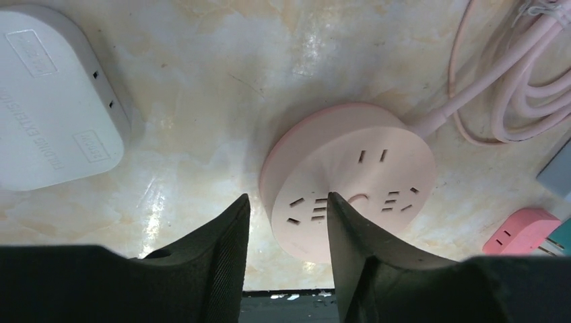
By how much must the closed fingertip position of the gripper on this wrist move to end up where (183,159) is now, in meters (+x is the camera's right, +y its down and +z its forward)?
(-0.055, -0.021, 0.002)

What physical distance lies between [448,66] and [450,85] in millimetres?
13

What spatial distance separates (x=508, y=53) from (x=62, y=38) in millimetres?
196

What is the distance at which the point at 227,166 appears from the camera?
16.1 cm

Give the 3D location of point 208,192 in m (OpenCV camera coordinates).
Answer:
(-0.047, 0.018, 0.167)

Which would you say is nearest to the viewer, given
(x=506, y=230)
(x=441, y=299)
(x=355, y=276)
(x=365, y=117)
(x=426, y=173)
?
(x=441, y=299)

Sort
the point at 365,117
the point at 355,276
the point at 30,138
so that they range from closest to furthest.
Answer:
the point at 355,276
the point at 30,138
the point at 365,117

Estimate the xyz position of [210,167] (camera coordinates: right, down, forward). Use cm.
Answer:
(-4.3, 0.3, 15.8)

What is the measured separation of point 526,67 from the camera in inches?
6.02

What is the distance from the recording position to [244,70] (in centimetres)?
13.4

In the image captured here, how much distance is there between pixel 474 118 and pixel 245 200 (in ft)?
0.53

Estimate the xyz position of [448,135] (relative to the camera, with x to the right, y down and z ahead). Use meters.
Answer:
(0.107, -0.018, 0.196)

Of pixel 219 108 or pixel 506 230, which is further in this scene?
pixel 506 230

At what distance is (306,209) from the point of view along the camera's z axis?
15.4cm

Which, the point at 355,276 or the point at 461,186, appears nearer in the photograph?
the point at 355,276

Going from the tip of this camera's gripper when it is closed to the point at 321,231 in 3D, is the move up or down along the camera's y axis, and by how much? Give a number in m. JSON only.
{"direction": "down", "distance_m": 0.021}

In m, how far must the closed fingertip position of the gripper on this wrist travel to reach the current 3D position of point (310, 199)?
0.01

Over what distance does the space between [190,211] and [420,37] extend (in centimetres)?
15.9

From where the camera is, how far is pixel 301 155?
0.453 ft

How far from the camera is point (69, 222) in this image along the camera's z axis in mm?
153

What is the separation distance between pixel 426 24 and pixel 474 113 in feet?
0.26

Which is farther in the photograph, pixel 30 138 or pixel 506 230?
pixel 506 230

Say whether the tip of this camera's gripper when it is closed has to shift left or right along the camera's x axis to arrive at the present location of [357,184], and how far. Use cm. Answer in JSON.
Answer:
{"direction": "right", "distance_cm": 3.6}

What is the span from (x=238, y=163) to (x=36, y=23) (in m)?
0.10

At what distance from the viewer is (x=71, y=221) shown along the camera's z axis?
15.4 cm

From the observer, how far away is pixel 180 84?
0.13 metres

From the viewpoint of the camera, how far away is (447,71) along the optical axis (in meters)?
0.17
